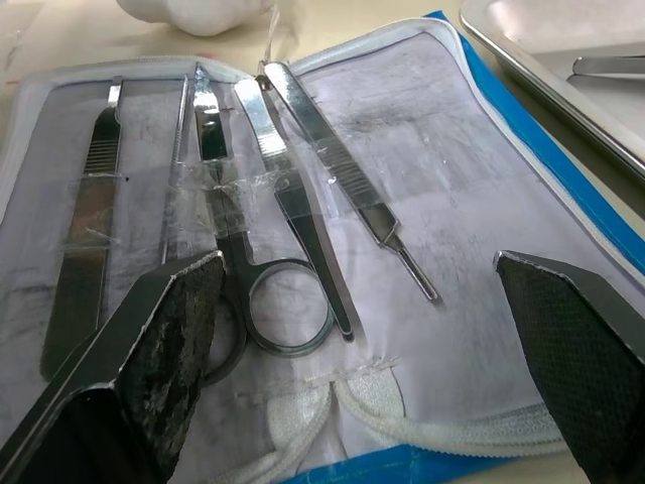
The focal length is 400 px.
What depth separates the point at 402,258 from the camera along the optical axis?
10.7 centimetres

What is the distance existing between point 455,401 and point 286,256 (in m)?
0.054

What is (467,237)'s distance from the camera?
11.1 cm

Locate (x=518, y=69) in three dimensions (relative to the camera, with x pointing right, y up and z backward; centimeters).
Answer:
(8.4, 7.2, -16.7)

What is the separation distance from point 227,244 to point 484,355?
0.071 m

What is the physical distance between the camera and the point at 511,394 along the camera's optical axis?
84 mm

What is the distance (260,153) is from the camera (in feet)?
0.443

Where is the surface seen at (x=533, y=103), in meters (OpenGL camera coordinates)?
(0.087, 0.056, -0.162)

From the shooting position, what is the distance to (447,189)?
0.122 metres

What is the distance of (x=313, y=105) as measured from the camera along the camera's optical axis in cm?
15.2

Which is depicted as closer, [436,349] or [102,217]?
[436,349]

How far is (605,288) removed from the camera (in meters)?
0.070

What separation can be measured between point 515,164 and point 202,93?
0.399 feet

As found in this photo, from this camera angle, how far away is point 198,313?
8.6 centimetres

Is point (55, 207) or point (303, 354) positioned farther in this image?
point (55, 207)

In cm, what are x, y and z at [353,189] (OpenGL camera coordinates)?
(0.9, 1.5, -12.3)

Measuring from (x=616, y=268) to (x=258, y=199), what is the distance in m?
0.100

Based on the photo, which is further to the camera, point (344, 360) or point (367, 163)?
point (367, 163)

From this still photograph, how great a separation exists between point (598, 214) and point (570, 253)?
0.78 inches

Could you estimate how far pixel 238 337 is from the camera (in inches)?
3.67

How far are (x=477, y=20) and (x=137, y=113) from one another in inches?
6.45

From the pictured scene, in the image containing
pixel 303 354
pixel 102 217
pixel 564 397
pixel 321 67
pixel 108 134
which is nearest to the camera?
pixel 564 397

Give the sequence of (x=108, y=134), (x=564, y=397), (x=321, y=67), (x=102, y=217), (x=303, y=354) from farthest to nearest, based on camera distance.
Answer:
(x=321, y=67) > (x=108, y=134) > (x=102, y=217) > (x=303, y=354) > (x=564, y=397)
